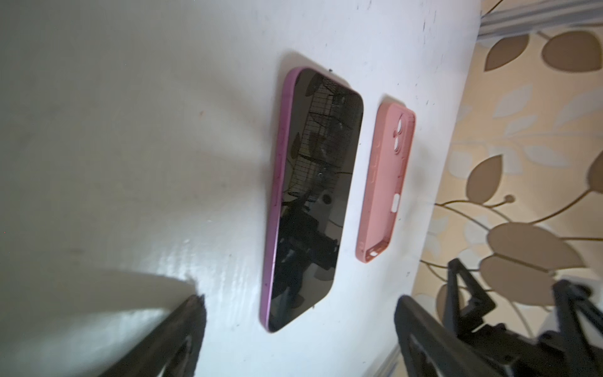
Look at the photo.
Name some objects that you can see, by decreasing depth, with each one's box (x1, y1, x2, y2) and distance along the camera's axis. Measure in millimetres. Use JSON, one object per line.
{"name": "pink phone case", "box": [356, 101, 416, 263], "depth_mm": 220}
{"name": "pink smartphone", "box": [260, 67, 363, 332], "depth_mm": 127}
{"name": "pink phone case", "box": [260, 67, 306, 329], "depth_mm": 108}

